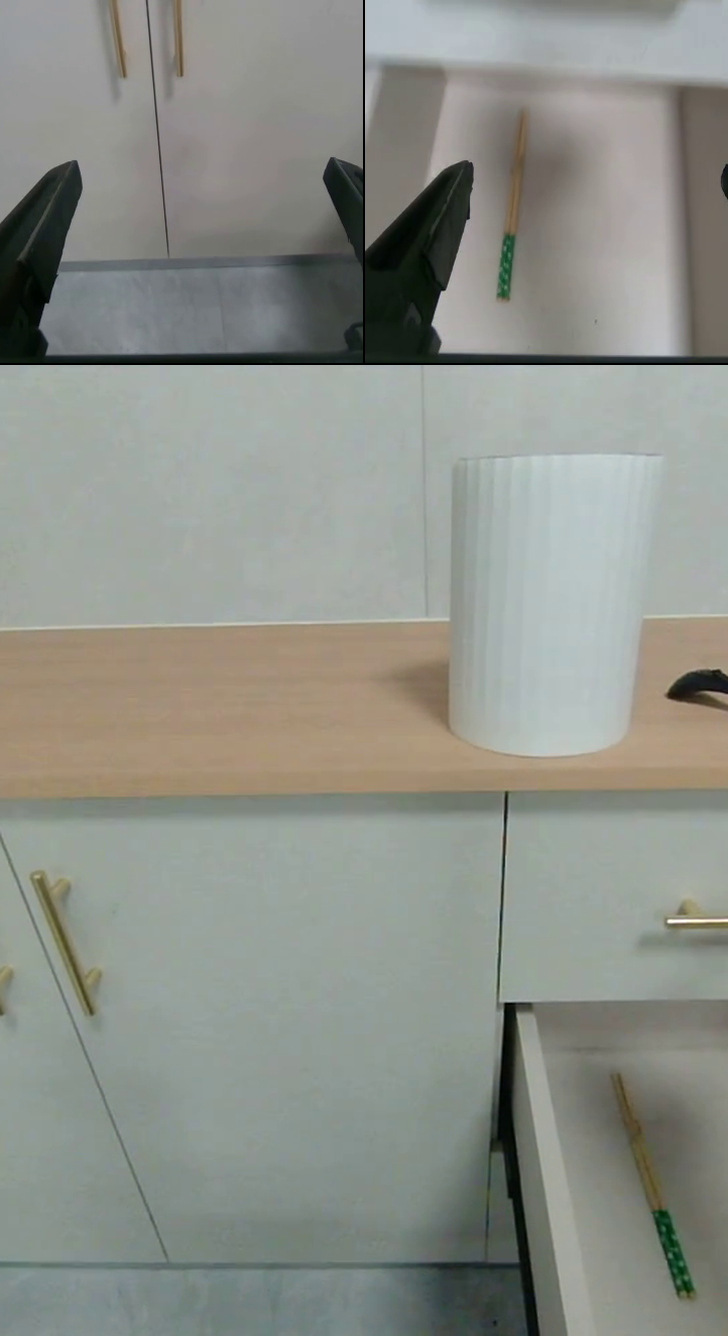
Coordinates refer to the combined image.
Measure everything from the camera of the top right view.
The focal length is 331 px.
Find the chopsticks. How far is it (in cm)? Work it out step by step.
Position in the image: (510, 224)
Edges: (502, 299), (523, 111)
Apparent span = sqrt((523 - 502)**2 + (299 - 111)**2) = 189 px
Physical span ~ 23.4 cm
Distance from the camera = focal length * physical span / apparent span = 331 * 23.4 / 189 = 41.0 cm
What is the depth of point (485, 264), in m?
0.37
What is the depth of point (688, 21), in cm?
21.2
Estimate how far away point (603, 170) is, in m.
0.41
